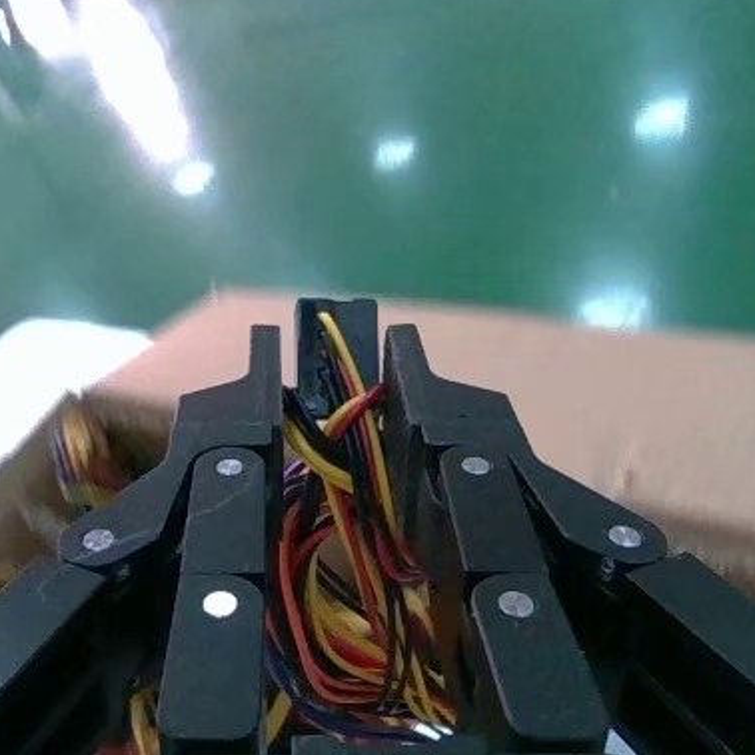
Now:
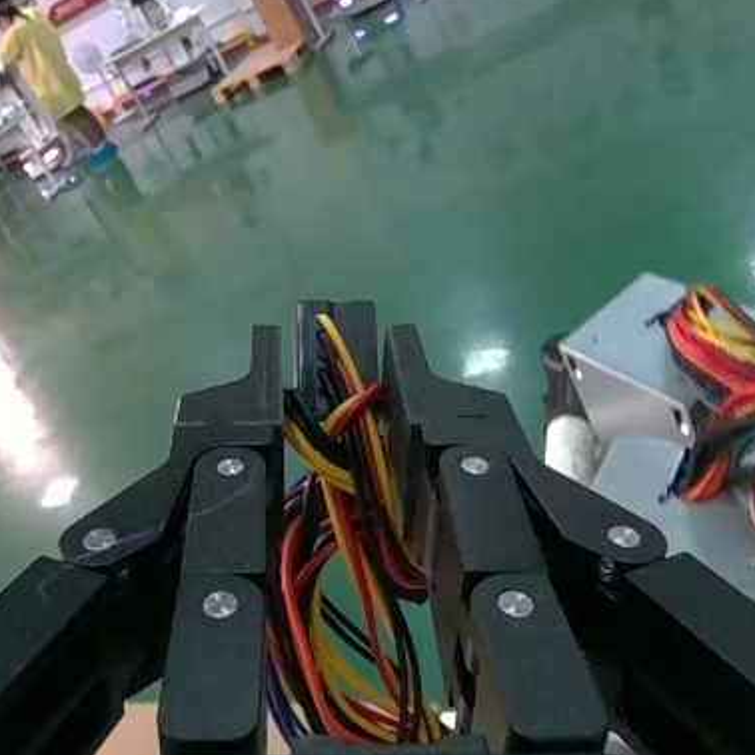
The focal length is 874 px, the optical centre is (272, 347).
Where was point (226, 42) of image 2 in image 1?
out of view
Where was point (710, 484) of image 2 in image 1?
out of view
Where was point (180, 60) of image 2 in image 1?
out of view
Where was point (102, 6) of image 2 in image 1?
out of view
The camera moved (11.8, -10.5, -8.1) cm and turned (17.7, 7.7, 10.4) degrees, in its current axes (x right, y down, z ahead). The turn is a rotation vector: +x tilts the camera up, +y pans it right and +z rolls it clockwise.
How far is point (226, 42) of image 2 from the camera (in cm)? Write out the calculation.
In image 1: out of view, so can't triangulate
Depth ≈ 723.7 cm
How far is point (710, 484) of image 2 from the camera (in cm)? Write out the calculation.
In image 1: out of view, so can't triangulate
Depth ≈ 32.4 cm
